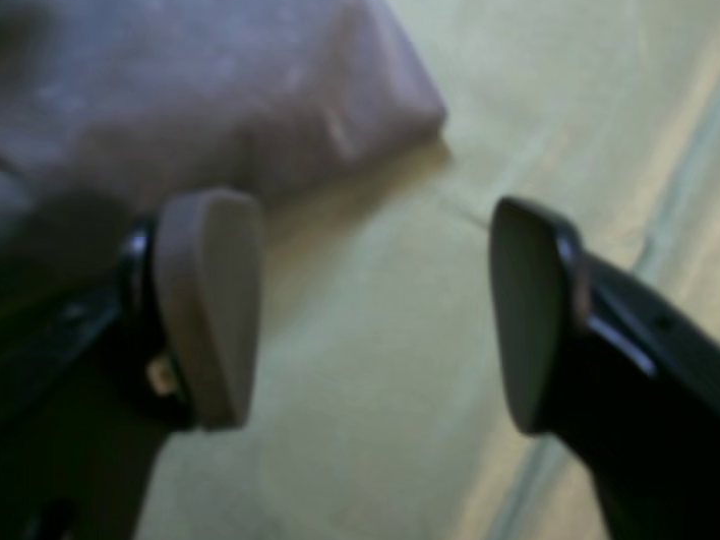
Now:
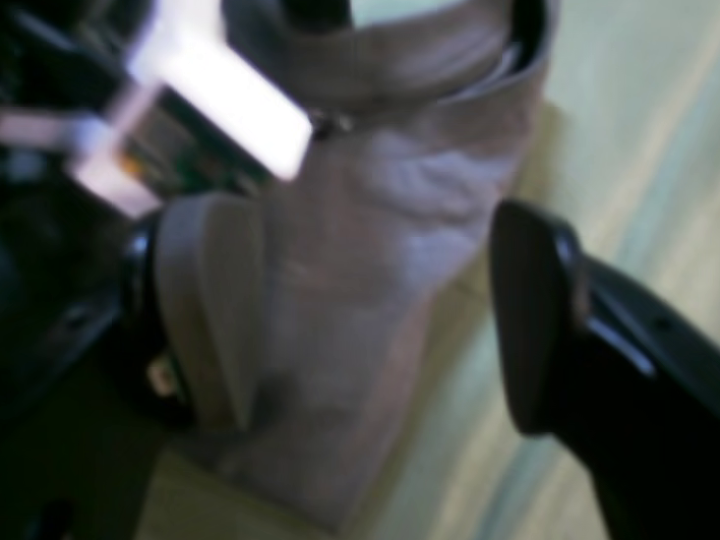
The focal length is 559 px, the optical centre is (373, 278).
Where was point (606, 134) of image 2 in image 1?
[654, 74]
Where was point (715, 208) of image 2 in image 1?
out of view
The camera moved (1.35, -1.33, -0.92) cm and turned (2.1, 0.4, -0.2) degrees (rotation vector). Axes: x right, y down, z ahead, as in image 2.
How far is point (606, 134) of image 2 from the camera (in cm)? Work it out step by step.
Match in image 1: (654, 74)
Lens distortion: small
Without the rotation = (654, 74) rotated by (-2.1, -0.4, 0.2) degrees = (646, 99)
Shift in x = 646 - 606 = 40 px
Pixels from centre = 646 - 373 = 273 px
Depth = (focal length * move right - pixels from centre * move ahead) / shift = (559 * 1.35 - 273 * (-0.92)) / 40 = (754.65 - (-251.16)) / 40 = 1005.81 / 40 = 25.1 cm
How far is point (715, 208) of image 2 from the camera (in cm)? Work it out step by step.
Match in image 1: out of view, so can't triangulate
Depth ~ 24.4 cm
